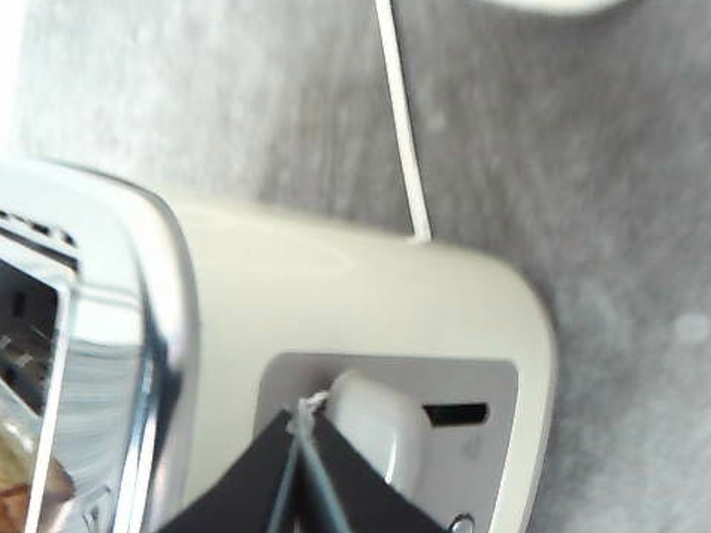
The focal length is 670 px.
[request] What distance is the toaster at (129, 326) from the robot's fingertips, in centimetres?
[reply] roughly 5.1 cm
